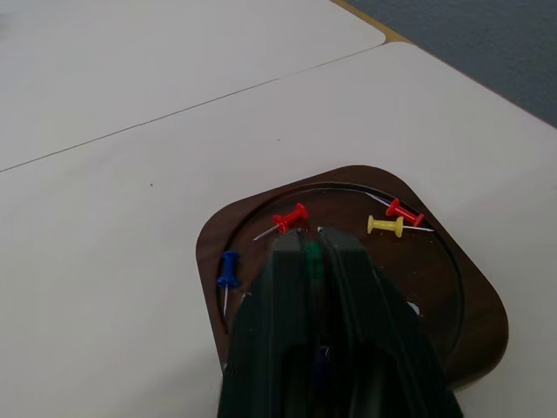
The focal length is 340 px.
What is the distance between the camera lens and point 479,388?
5.44 inches

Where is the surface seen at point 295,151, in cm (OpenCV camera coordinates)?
(1.6, -3.9, 23.6)

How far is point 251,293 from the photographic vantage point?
7.3cm

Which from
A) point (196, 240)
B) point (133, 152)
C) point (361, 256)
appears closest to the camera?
point (361, 256)

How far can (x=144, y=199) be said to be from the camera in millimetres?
218

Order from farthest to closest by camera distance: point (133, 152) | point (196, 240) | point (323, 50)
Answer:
point (323, 50) > point (133, 152) > point (196, 240)

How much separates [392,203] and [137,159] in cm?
17.5

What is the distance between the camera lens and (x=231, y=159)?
9.27 inches

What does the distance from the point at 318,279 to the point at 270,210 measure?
0.123 meters

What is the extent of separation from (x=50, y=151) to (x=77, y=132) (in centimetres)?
2.6

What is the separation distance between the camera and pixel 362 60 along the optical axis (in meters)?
0.316

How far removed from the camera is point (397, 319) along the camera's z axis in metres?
0.063

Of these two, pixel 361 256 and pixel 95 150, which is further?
pixel 95 150

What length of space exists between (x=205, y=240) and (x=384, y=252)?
0.313ft

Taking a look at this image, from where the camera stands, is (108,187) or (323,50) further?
(323,50)

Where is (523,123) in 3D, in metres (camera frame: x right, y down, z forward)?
(0.183, -0.062, 0.246)

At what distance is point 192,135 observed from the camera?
25.8 centimetres

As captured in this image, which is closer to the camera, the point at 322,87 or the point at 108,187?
the point at 108,187

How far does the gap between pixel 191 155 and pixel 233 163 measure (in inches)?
1.32

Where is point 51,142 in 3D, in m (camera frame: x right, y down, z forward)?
(-0.172, -0.052, 0.265)

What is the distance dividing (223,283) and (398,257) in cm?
8.9

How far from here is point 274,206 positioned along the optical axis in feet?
0.656

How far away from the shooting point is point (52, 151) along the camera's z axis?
0.258m
